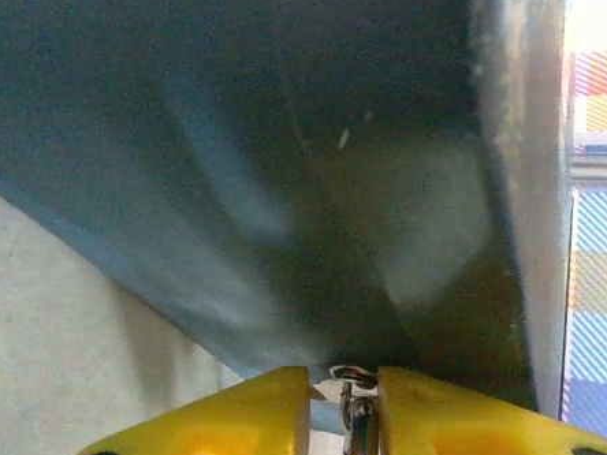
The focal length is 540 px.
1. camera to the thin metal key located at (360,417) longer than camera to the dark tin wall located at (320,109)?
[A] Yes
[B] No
A
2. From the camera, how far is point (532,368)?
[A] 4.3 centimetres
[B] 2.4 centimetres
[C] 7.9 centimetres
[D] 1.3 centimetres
C
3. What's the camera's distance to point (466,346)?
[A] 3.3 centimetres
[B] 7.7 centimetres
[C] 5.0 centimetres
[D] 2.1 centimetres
B
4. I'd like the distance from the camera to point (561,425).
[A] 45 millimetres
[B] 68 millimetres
B
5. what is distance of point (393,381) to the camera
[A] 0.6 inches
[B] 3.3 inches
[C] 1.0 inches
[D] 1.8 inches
B
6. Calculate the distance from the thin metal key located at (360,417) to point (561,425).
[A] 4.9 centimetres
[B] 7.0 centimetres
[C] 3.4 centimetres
C
